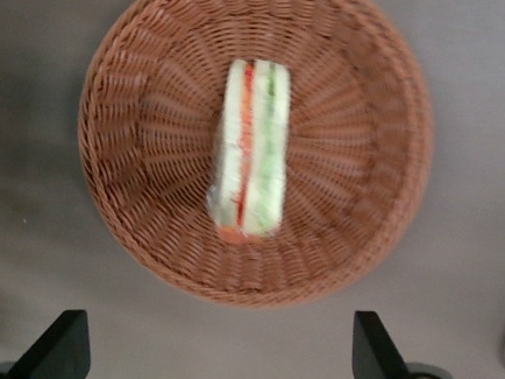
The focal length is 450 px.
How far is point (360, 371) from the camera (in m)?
0.136
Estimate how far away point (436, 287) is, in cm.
44.6
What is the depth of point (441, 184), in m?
0.419
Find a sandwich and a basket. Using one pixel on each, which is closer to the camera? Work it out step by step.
Sandwich: at (251, 149), depth ≈ 34.1 cm
Basket: at (140, 120), depth ≈ 42.5 cm
Comparison: 34.1 < 42.5
Closer: sandwich
